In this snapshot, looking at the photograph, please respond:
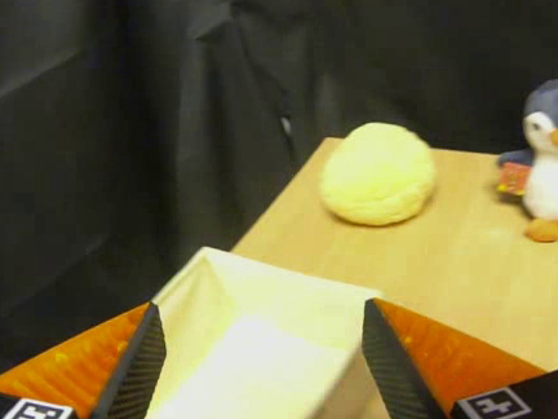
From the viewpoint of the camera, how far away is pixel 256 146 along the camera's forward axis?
1128mm

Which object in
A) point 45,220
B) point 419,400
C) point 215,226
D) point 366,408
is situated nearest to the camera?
point 419,400

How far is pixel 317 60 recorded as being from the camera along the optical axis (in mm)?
978

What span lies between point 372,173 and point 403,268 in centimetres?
15.5

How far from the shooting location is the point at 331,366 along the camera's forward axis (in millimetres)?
459

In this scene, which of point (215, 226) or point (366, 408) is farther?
point (215, 226)

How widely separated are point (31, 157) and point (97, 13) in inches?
13.64

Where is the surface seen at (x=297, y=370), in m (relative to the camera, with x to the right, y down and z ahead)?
(0.024, 0.217, 0.464)

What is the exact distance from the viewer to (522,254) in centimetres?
50.4

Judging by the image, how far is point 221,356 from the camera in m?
0.497

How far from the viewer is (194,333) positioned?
47.0 centimetres

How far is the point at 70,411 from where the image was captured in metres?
0.076

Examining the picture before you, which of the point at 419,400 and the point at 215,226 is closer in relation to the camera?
the point at 419,400

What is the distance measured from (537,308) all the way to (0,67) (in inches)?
35.81

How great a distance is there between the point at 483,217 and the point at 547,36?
38.1 cm

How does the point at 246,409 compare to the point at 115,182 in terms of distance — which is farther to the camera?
the point at 115,182

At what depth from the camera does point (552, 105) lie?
424 millimetres

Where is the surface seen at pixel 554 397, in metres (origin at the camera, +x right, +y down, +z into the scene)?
(0.062, 0.052, 0.071)

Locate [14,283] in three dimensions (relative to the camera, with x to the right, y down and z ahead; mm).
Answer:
(-508, 191, 709)

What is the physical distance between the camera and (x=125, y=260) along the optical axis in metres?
0.924

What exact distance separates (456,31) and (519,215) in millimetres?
412

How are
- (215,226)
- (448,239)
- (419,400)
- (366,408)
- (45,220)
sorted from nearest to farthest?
(419,400) → (366,408) → (448,239) → (45,220) → (215,226)

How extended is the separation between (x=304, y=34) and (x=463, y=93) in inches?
16.34
